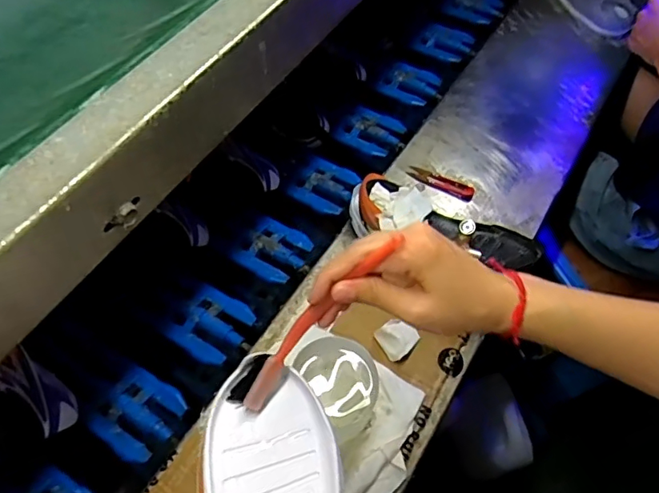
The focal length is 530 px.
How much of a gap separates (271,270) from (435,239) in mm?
448

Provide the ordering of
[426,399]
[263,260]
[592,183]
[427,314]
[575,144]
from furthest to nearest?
[592,183]
[575,144]
[263,260]
[426,399]
[427,314]

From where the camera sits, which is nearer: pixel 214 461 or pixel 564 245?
pixel 214 461

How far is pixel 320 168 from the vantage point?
2.765 ft

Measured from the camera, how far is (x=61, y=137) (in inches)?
12.73

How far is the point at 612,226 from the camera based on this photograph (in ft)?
3.020

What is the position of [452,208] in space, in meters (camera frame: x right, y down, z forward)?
(0.182, -0.056, 0.777)

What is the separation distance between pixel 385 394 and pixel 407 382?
3.3 cm

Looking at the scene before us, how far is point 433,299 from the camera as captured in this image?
0.331 metres

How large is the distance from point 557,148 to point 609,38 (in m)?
0.297

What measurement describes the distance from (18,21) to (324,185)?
0.499 metres

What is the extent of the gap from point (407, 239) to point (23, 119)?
25.3 cm

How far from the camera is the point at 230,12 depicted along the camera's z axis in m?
0.391

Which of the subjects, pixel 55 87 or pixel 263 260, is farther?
pixel 263 260

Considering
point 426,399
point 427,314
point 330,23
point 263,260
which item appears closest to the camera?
point 427,314

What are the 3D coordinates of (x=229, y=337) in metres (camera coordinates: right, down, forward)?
(-0.131, 0.119, 0.692)

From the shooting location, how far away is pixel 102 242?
0.358 meters

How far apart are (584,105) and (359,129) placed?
1.254ft

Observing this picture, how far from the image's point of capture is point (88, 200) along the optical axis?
32.5cm

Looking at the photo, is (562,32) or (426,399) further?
(562,32)

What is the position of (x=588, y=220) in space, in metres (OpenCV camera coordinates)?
(0.472, -0.047, 0.959)

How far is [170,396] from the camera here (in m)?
0.653

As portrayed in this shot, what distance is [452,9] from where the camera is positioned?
1.063m
